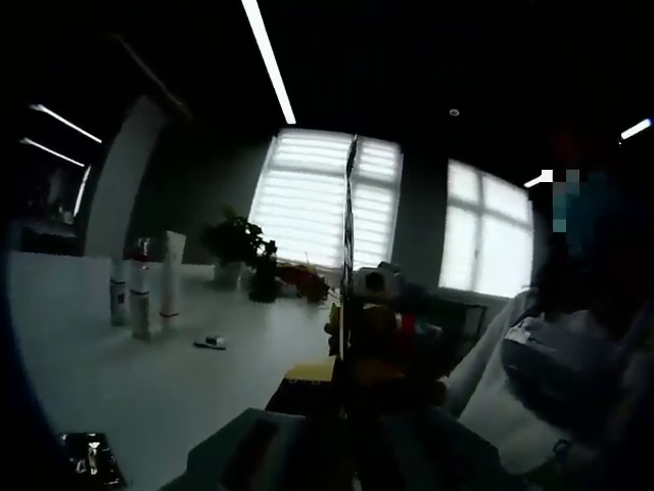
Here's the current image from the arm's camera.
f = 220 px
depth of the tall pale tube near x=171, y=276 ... 31 cm
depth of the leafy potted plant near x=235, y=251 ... 94 cm
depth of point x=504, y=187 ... 240 cm
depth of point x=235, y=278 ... 94 cm
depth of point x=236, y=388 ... 23 cm
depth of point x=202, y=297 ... 63 cm
